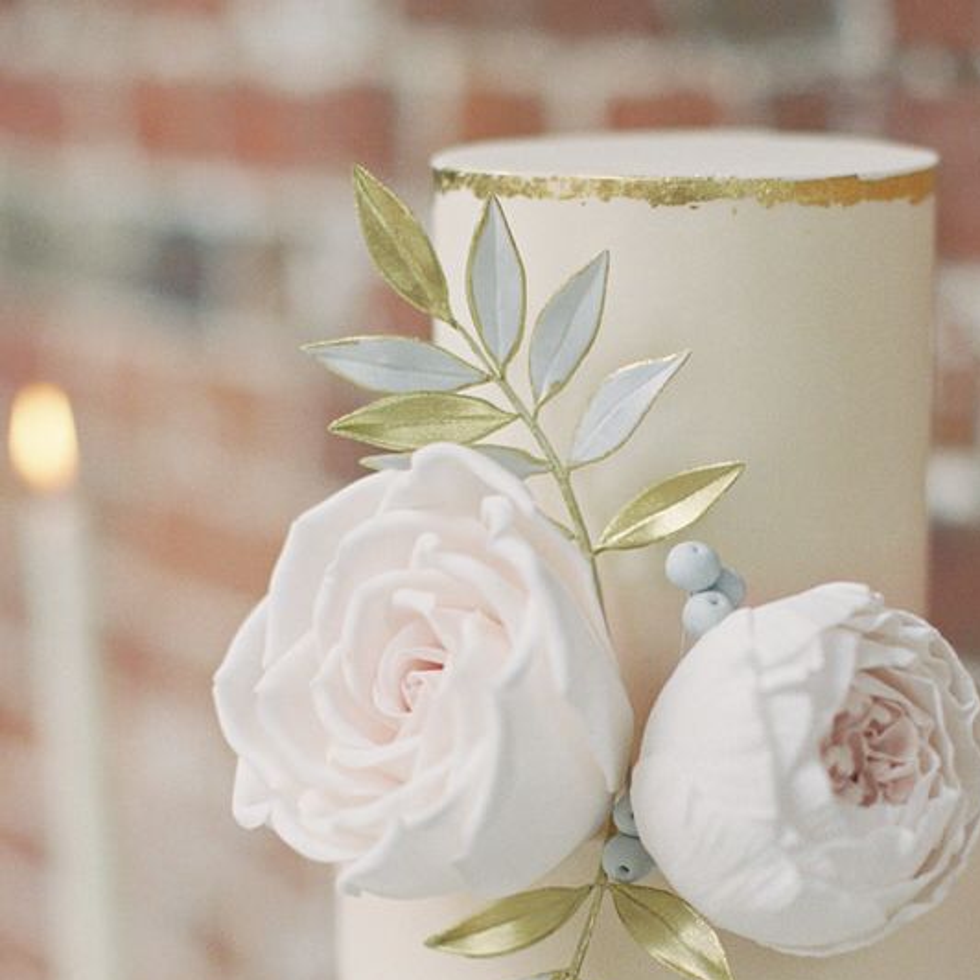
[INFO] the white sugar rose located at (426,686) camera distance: 65.1 centimetres
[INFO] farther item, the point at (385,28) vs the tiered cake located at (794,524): the point at (385,28)
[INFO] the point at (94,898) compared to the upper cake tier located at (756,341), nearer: the upper cake tier located at (756,341)
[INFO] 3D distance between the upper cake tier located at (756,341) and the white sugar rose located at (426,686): 13.0 centimetres
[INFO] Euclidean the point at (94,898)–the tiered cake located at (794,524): 31.4 centimetres
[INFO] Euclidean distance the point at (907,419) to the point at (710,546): 7.1 centimetres
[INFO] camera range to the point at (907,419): 71.5 centimetres
